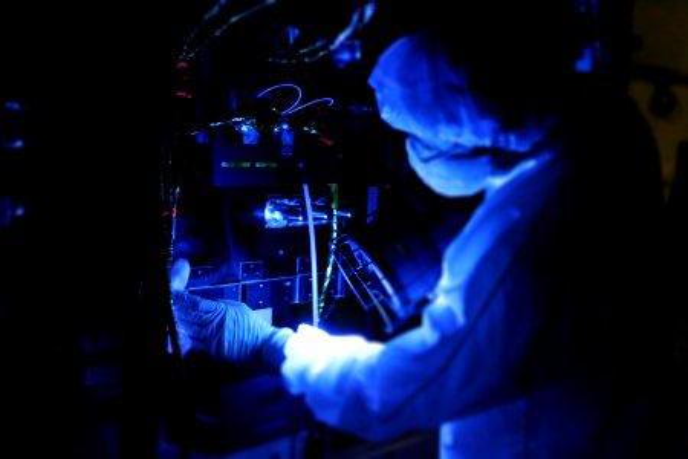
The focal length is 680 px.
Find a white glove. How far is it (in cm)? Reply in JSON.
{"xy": [223, 326], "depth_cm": 108.1}
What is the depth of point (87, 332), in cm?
90.8
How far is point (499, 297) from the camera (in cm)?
82.2
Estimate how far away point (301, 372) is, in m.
0.933
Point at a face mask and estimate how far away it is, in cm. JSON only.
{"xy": [450, 170], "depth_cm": 97.3}
